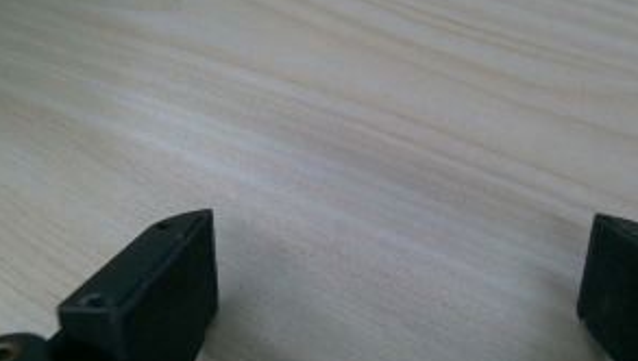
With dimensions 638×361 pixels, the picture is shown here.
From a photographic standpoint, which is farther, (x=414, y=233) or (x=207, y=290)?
(x=414, y=233)

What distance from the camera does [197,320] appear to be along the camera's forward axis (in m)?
0.081

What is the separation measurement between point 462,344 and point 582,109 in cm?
7.5

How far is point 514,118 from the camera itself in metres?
0.126

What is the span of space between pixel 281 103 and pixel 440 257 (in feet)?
0.199

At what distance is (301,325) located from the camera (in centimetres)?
10.1

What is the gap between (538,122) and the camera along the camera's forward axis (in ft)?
0.409

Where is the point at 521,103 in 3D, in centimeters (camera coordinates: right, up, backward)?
(5.6, 2.1, -12.9)

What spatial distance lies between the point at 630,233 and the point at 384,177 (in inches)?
2.29

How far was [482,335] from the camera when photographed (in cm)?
9.7

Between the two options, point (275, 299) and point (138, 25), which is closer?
point (275, 299)

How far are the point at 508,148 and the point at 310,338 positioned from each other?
70mm

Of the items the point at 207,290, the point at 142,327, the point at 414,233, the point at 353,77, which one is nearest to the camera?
the point at 142,327

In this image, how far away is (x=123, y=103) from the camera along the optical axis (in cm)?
13.6

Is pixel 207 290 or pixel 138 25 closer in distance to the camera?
pixel 207 290

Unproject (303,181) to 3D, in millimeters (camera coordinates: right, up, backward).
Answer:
(-4, 0, -120)

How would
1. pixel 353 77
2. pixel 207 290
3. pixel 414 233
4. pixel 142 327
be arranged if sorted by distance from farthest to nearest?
pixel 353 77 > pixel 414 233 > pixel 207 290 > pixel 142 327

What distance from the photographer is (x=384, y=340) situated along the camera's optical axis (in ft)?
0.323

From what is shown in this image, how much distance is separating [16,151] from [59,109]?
0.052 ft

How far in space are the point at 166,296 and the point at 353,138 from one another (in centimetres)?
7.0

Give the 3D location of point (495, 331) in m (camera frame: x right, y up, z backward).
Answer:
(0.038, -0.032, -0.098)

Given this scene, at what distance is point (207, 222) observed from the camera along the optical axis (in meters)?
0.086

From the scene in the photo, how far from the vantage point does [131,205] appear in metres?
0.119
